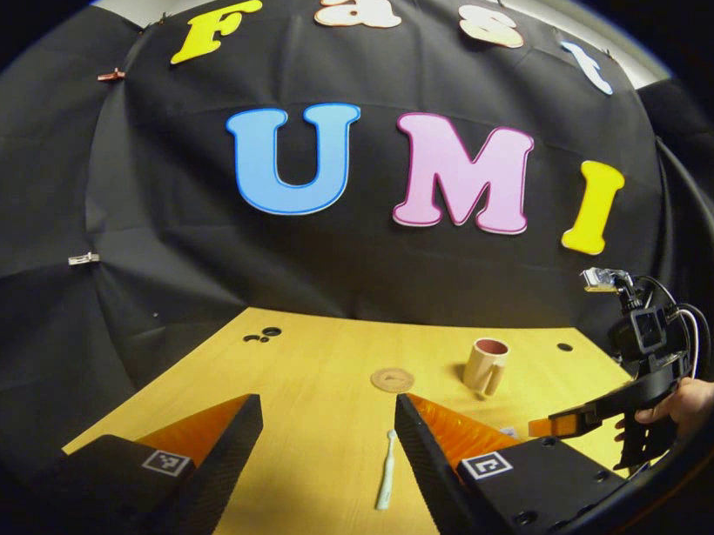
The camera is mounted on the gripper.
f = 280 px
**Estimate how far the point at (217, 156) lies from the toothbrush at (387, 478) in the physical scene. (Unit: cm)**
83.0

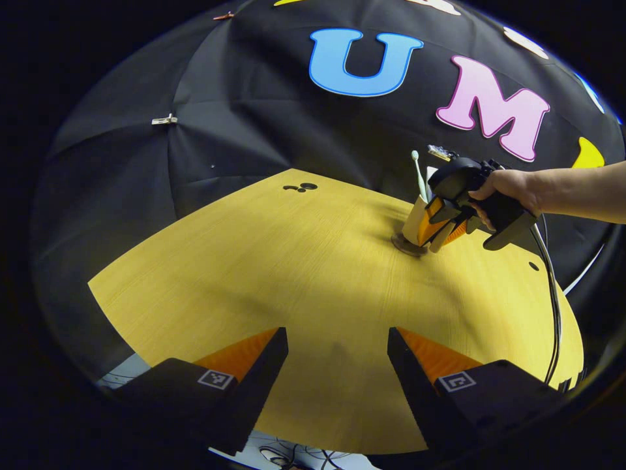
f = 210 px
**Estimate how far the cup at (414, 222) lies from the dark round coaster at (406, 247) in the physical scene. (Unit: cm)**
6.8

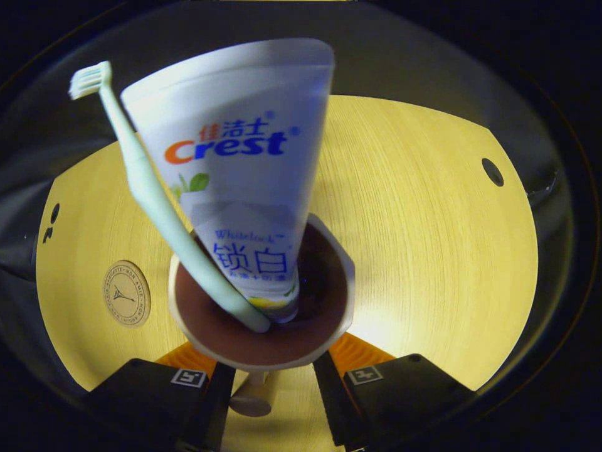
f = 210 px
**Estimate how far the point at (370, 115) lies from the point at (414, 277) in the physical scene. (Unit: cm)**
22.3

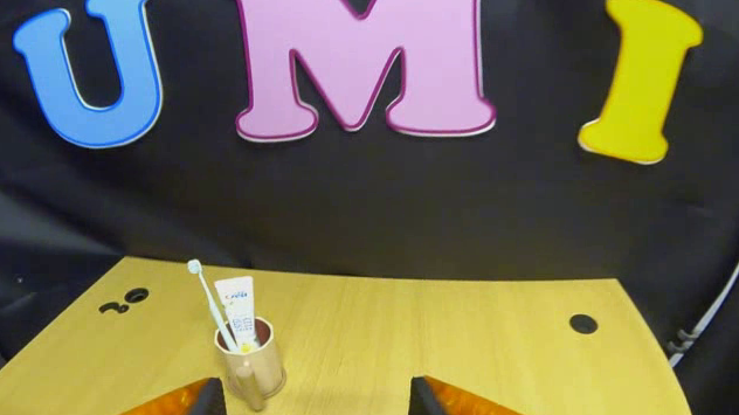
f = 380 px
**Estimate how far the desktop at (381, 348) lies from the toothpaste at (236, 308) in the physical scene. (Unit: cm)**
25.8

